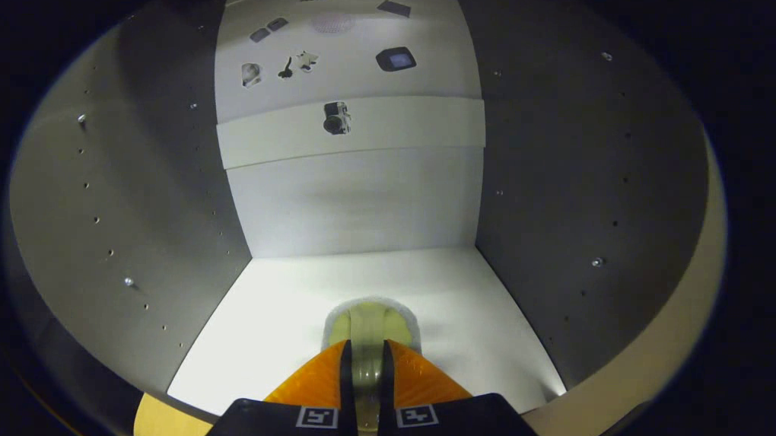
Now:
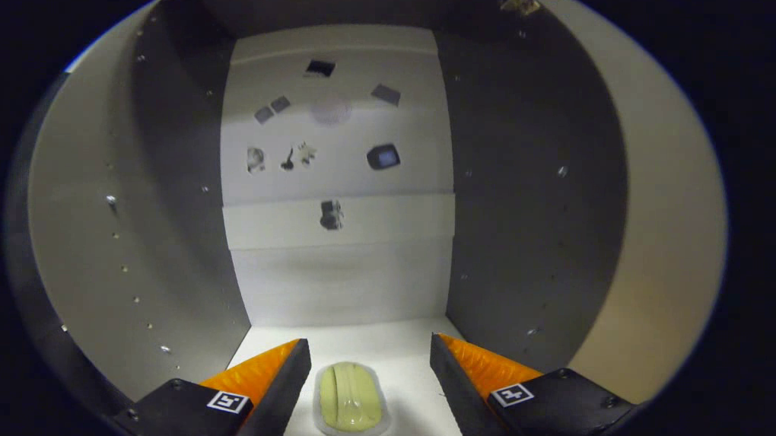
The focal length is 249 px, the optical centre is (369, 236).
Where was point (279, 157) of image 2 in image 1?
[277, 67]
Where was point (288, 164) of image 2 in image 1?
[287, 73]
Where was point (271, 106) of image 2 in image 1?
[268, 27]
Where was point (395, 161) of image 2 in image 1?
[410, 63]
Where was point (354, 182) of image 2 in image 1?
[363, 83]
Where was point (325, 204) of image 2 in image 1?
[329, 106]
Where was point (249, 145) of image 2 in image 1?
[244, 62]
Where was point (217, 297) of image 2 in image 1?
[210, 224]
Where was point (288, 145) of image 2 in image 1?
[286, 55]
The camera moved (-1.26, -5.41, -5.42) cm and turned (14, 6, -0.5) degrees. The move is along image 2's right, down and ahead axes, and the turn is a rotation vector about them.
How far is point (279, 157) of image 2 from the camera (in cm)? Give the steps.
Match in image 1: (277, 67)
Lens distortion: too large to triangulate
Depth by eye ~ 31.8 cm
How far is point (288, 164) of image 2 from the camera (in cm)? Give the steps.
Match in image 1: (287, 73)
Lens distortion: too large to triangulate
Depth by eye ~ 32.2 cm
